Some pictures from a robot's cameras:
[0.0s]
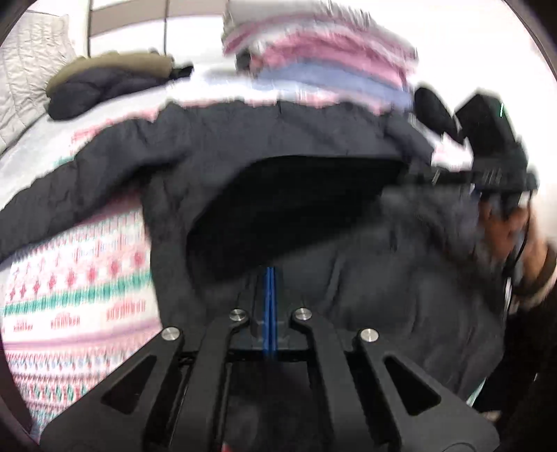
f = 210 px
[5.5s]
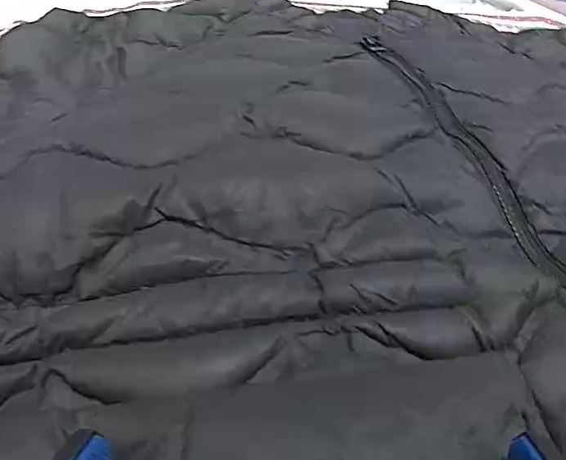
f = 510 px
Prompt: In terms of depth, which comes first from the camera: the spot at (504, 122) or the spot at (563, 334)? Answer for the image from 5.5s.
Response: The spot at (563, 334).

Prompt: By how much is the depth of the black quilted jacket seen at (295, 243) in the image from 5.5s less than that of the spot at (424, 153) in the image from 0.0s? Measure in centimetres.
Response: 20.4 centimetres.

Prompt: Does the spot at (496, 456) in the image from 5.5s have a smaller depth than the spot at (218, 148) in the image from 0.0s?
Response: Yes.

